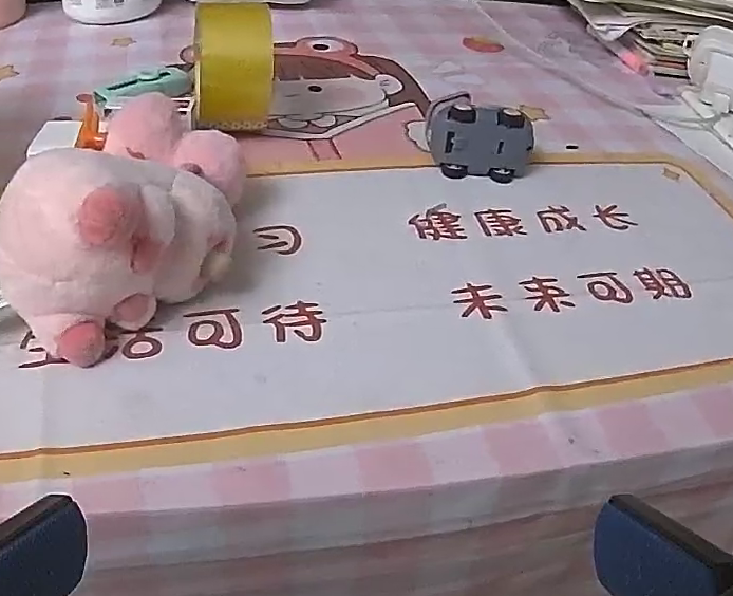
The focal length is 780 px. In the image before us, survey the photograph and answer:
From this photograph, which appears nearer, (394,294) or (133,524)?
(133,524)

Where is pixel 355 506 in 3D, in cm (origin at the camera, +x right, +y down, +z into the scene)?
(-0.4, 7.5, 27.8)

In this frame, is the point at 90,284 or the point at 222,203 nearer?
the point at 90,284

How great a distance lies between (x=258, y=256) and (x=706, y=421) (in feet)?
0.73

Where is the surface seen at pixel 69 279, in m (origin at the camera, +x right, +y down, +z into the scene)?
(-0.113, -0.007, 0.285)

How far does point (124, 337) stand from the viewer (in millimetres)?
325

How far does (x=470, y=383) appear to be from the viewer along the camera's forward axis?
12.84 inches

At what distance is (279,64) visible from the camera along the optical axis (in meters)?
0.57

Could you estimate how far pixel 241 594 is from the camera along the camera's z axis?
0.951 feet

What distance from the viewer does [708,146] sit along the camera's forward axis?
0.55 m

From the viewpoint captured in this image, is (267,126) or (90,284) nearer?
(90,284)

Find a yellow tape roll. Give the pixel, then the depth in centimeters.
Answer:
(236,63), 42.4 centimeters

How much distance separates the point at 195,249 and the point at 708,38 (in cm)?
49.5

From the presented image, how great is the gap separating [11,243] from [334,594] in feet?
0.62

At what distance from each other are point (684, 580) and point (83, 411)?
246mm

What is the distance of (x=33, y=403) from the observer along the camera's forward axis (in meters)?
0.29

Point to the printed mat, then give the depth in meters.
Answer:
[470, 333], 0.351 meters

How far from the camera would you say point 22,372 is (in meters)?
0.30

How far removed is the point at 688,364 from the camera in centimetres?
34.8
